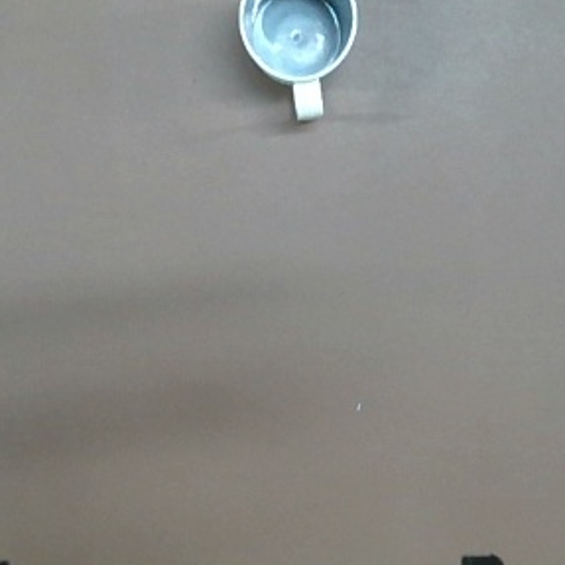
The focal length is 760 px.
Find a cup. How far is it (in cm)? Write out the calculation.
Pixel: (296, 12)
Edges: (238, 9), (345, 55)
Size in the image = √((345 - 238)² + (55 - 9)²) = 116 px
Real size ≈ 9.0 cm
Depth = focal length × real size / size in the image = 760 × 9.0 / 116 = 59.0 cm
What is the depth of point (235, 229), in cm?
65.1
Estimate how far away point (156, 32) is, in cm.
61.9
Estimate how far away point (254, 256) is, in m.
0.656
